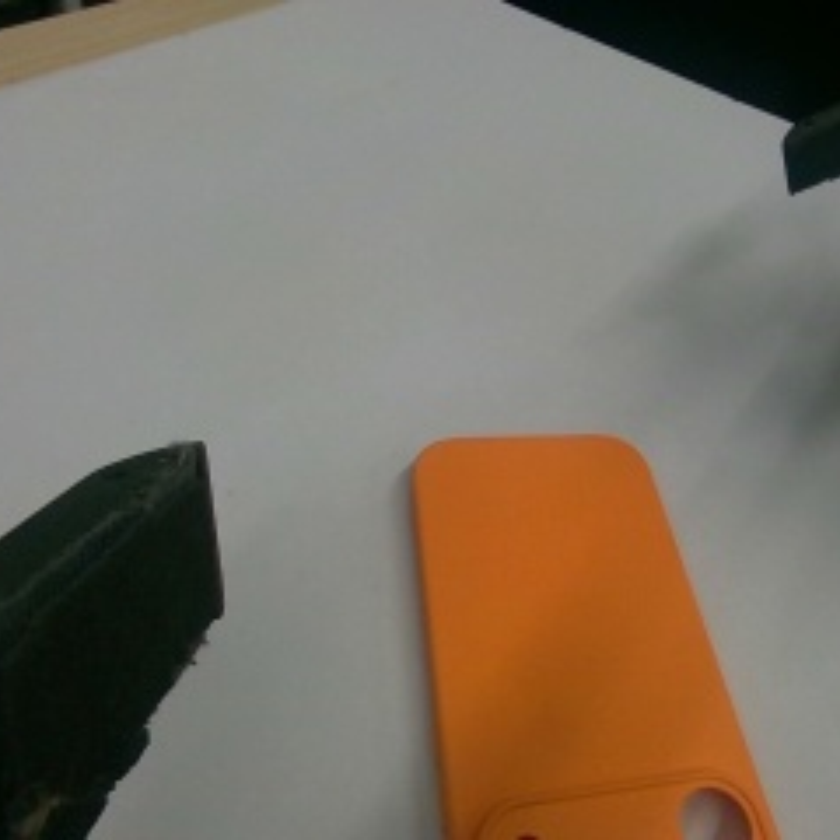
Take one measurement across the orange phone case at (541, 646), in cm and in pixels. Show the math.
Actual span ≈ 7.4 cm
Edge pixels: (432, 657), (704, 631)
Apparent span = √((704 - 432)² + (657 - 631)²) = 273 px
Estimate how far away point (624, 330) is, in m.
0.302
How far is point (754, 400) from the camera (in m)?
0.288
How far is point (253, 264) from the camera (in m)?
0.292
